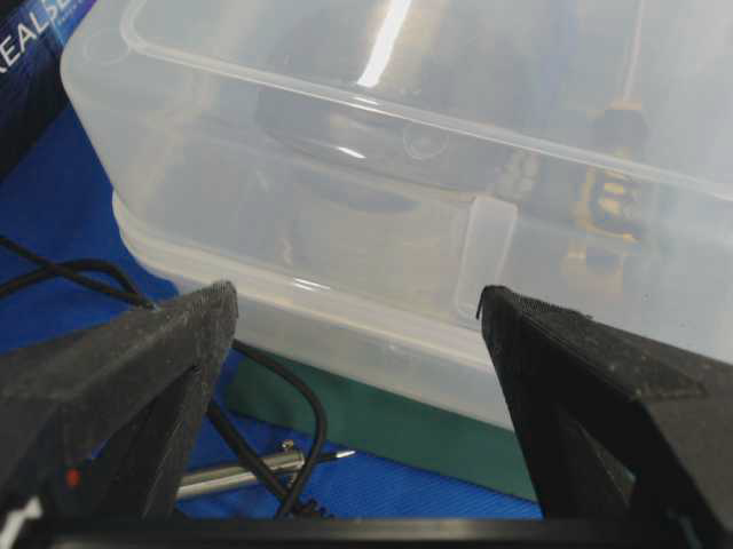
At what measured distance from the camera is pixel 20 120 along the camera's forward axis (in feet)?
1.040

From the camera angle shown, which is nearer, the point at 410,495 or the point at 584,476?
the point at 584,476

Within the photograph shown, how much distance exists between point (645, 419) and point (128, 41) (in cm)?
15.4

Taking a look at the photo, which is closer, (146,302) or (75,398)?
(75,398)

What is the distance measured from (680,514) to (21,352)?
0.093m

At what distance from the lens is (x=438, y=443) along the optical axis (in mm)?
264

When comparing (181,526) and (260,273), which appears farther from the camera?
(260,273)

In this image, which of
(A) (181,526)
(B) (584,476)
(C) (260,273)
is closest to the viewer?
(A) (181,526)

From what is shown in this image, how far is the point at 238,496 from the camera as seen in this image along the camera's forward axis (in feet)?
0.854

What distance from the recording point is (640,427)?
90 mm

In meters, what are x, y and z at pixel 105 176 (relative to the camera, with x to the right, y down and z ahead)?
(-0.111, -0.042, 0.327)

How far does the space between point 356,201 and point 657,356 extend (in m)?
0.115

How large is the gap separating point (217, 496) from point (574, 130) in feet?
0.707

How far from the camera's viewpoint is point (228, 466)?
0.861 ft

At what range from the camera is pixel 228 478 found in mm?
259

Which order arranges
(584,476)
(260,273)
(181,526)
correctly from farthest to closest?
(260,273)
(584,476)
(181,526)

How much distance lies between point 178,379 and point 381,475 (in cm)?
14.0

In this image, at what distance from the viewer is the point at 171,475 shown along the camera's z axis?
0.423 ft

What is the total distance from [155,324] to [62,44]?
0.247m

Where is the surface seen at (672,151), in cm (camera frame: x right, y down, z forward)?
(12.8, -4.7, 29.0)

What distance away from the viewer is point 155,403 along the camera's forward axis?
136mm

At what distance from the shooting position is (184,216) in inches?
8.77

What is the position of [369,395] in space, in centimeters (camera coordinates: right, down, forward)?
(0.6, 4.7, 27.5)
